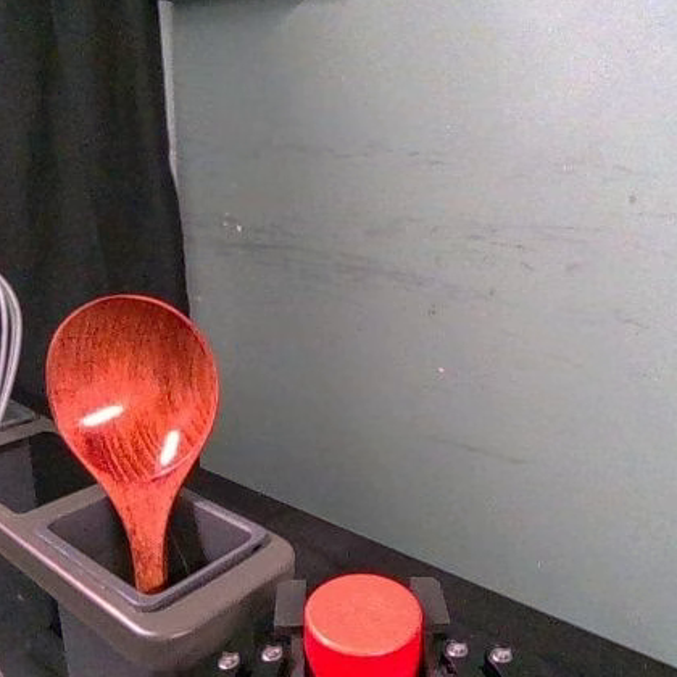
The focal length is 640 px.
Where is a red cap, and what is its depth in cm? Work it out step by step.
Location: (361, 639)
Opposite edges: (305, 651), (423, 651)
Apparent size = 423 − 305 = 118 px
Actual size ≈ 2.5 cm
Depth = focal length × actual size / apparent size = 640 × 2.5 / 118 = 13.6 cm
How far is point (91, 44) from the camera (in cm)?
81.8
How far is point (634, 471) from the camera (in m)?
0.650
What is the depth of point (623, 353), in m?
0.628
